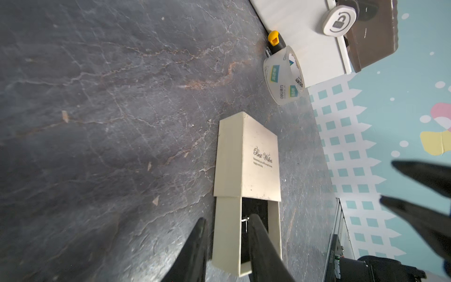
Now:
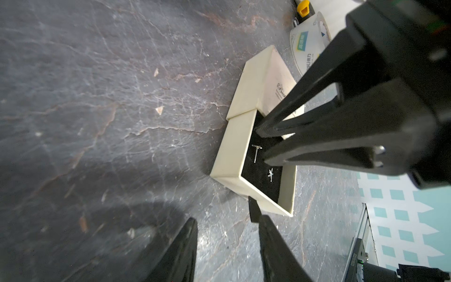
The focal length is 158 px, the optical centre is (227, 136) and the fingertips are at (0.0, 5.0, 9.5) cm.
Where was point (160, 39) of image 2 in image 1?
[150, 131]
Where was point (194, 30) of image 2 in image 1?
[178, 106]
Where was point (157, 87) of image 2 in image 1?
[152, 180]
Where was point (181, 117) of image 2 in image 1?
[175, 198]
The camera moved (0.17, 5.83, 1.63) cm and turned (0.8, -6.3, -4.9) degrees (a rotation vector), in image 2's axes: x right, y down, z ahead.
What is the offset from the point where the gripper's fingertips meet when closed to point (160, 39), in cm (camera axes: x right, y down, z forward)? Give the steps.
Same point in image 1: (150, 131)
Lens distortion: small
With the camera's turn undone = (150, 131) rotated by (-0.8, 6.3, 4.9) degrees = (171, 128)
Shift in y = 128 - 39 = 89 px
Pixels from centre = 128 - 136 = -8 px
Depth = (focal length * move down - pixels from centre * move ahead) / shift = (158 * 5.83 - (-8) * 1.63) / 89 = (921.14 - (-13.04)) / 89 = 934.18 / 89 = 10.5 cm
Right of the camera ≈ -4.4 cm
Down from the camera ≈ -6.1 cm
Offset = (right, down, depth) - fingertips = (-4.4, -6.1, 10.5) - (0.0, 5.0, 9.5) = (-4.4, -11.1, 1.0) cm
Between the fingers? no
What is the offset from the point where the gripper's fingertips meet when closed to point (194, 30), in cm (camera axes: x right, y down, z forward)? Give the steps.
Same point in image 1: (178, 106)
Lens distortion: small
With the camera's turn undone = (178, 106) rotated by (-0.8, 6.3, 4.9) degrees = (199, 106)
Shift in y = 106 - 30 = 76 px
Pixels from centre = 106 - 136 = -30 px
Depth = (focal length * move down - pixels from centre * move ahead) / shift = (158 * 5.83 - (-30) * 1.63) / 76 = (921.14 - (-48.9)) / 76 = 970.04 / 76 = 12.8 cm
Right of the camera ≈ -2.7 cm
Down from the camera ≈ -8.1 cm
Offset = (right, down, depth) - fingertips = (-2.7, -8.1, 12.8) - (0.0, 5.0, 9.5) = (-2.7, -13.1, 3.3) cm
Between the fingers? no
